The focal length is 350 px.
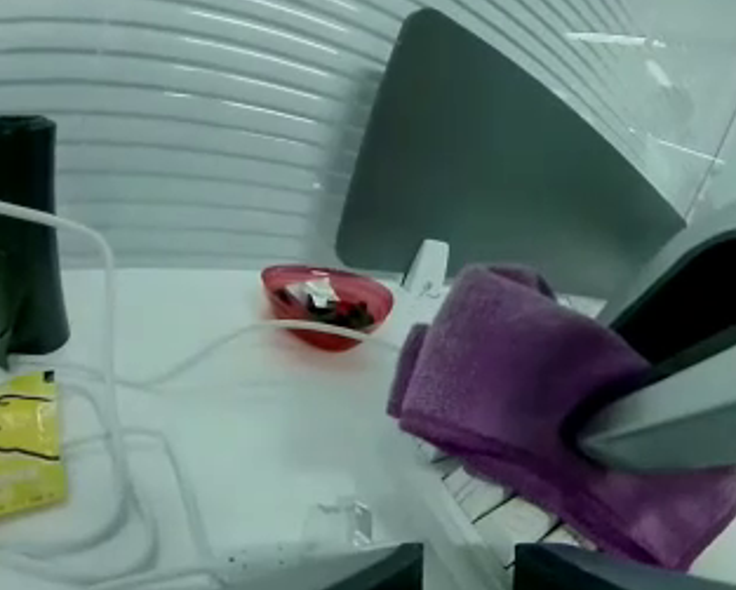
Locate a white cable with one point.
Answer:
(121, 454)

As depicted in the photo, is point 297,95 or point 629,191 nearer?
point 297,95

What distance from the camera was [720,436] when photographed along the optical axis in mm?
55

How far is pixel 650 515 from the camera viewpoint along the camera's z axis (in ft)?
0.270

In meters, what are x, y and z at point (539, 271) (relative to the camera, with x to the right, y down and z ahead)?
(0.248, -0.043, 0.488)

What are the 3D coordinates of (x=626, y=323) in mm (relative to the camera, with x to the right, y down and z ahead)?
(90, 6, 104)

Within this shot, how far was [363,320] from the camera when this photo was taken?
27.1 cm

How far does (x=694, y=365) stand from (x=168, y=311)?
290 millimetres

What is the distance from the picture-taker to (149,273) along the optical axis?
29.3 centimetres

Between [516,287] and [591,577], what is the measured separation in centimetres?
7.7

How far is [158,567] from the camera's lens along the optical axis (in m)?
0.098

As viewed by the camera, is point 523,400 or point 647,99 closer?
point 523,400

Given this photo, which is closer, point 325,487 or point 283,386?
point 325,487

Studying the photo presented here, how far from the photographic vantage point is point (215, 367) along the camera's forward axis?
0.206 meters

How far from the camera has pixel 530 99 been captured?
338mm

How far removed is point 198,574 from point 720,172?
120.9 centimetres

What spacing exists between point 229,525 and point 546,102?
44.8 cm

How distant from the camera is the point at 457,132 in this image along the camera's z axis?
33.0cm
